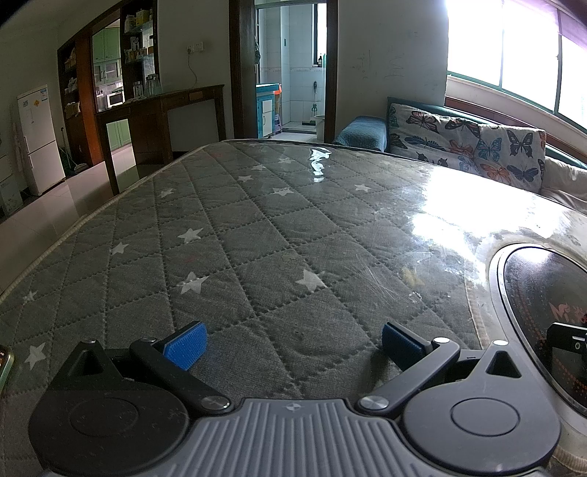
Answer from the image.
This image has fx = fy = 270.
* **camera depth of the point at (202, 83):** 75.2 inches
* **the point at (480, 77) distance from lens:** 64.0 inches
* **the point at (224, 163) depth estimate:** 16.3 inches
